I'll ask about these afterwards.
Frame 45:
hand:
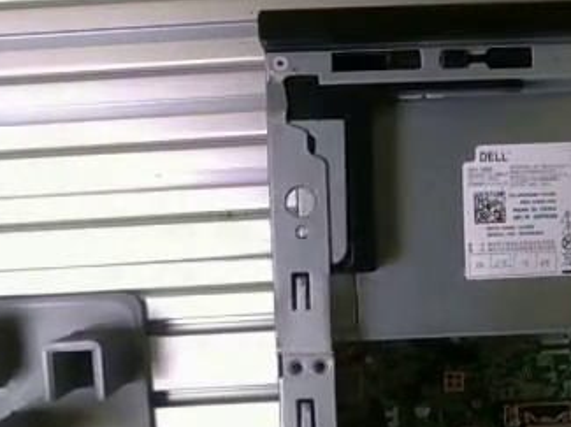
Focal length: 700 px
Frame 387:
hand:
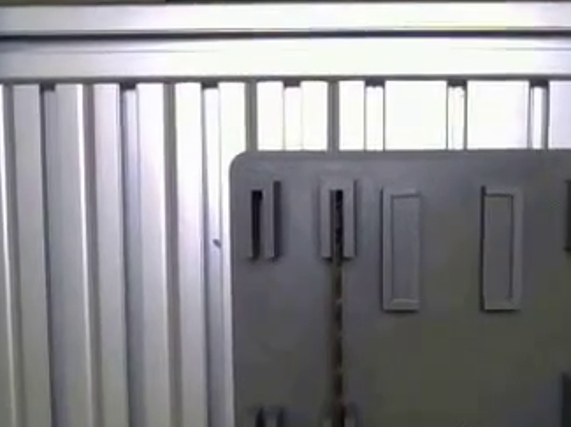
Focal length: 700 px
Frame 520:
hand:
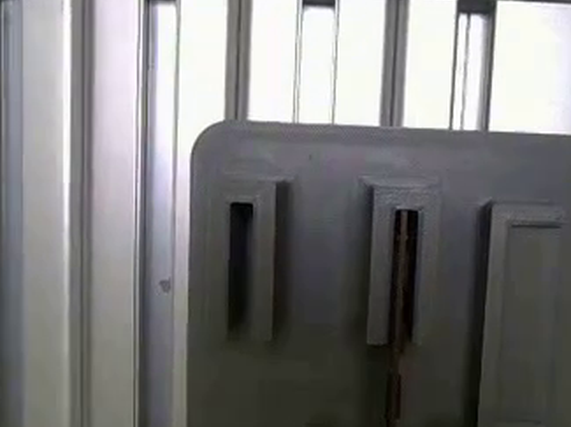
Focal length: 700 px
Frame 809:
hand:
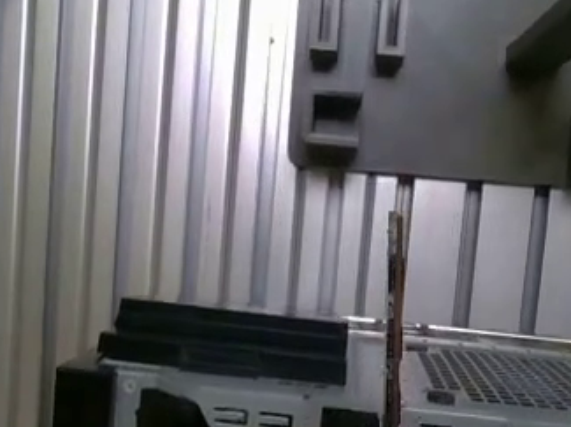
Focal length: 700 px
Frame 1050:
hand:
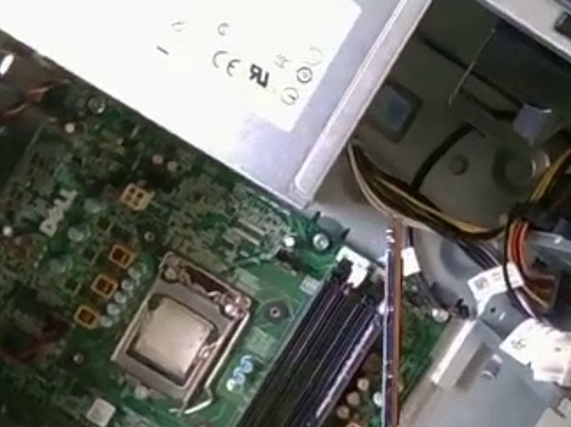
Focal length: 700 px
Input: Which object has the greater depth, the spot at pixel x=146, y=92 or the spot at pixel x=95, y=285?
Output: the spot at pixel x=95, y=285
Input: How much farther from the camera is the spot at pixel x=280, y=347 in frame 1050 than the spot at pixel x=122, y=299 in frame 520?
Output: 17.1 cm
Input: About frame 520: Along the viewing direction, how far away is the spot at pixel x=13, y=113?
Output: 18.7 cm
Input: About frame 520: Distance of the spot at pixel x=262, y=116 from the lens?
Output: 18.0 cm
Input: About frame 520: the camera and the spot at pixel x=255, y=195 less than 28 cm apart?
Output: yes
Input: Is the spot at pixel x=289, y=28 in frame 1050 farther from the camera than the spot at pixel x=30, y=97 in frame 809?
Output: no
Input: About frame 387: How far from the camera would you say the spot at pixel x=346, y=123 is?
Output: 33.8 cm
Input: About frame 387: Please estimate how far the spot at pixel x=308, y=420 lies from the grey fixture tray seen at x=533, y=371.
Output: 11.2 cm
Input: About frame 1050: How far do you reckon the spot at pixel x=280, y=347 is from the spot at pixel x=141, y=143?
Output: 12.5 cm
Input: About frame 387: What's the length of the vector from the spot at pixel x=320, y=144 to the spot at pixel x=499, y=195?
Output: 8.8 cm
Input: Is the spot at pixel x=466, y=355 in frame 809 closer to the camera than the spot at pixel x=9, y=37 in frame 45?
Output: yes
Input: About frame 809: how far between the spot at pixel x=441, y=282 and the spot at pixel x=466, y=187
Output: 5.6 cm
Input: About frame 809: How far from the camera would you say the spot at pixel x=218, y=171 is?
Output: 40.0 cm
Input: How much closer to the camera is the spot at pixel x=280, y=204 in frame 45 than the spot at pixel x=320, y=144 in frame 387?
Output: 13.0 cm
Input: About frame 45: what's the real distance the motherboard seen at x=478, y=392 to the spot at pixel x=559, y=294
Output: 15.6 cm
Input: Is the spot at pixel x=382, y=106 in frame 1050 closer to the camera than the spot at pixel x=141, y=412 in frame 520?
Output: no
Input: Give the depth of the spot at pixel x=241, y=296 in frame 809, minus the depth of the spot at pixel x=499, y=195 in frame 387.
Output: 8.2 cm
